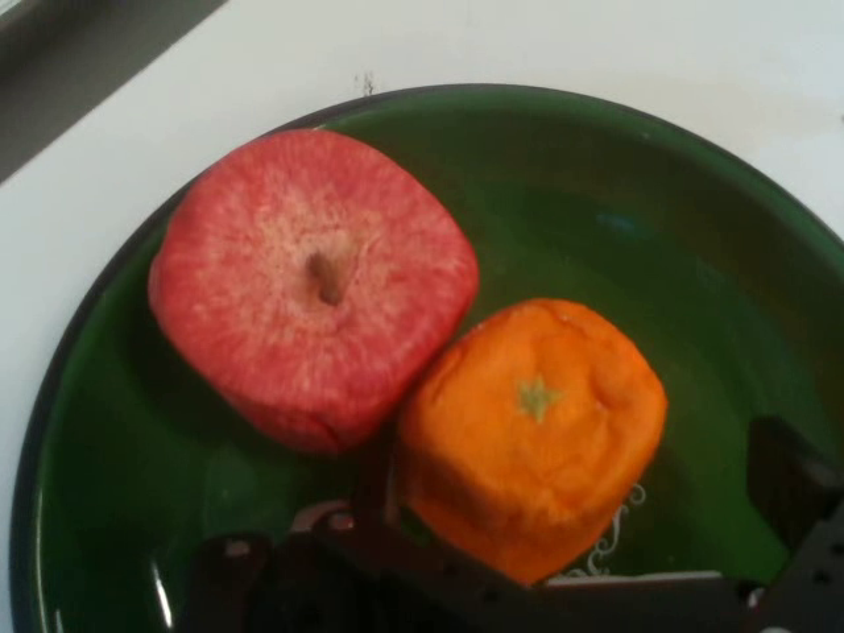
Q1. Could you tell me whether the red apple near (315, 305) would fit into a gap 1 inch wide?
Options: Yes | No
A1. No

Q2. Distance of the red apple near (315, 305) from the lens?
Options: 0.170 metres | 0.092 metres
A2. 0.170 metres

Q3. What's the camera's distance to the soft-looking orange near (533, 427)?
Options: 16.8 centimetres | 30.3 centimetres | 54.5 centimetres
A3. 16.8 centimetres

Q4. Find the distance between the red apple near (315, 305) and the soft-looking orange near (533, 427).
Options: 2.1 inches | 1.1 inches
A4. 2.1 inches

